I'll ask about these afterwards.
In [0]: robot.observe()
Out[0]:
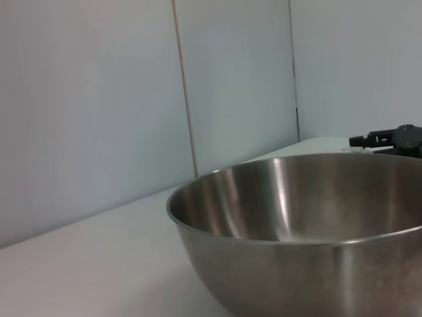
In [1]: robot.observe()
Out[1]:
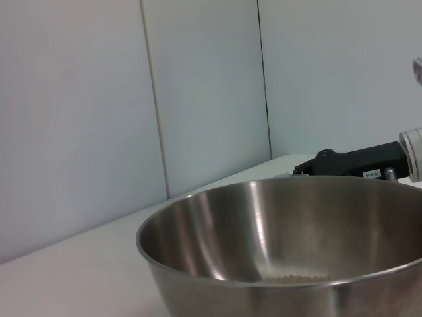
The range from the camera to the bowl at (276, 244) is 39.0 cm.
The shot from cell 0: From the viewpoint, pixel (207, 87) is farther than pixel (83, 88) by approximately 18.2 cm.
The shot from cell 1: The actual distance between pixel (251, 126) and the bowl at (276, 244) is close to 59.0 cm.
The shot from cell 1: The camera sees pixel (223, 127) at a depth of 87.3 cm.
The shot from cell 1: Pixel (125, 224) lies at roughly 62.2 cm from the camera.
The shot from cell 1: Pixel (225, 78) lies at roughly 86.7 cm from the camera.
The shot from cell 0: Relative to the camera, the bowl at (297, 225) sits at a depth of 40.6 cm.
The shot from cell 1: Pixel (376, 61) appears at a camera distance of 81.6 cm.
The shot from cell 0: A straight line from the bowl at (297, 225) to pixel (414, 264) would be 18.4 cm long.
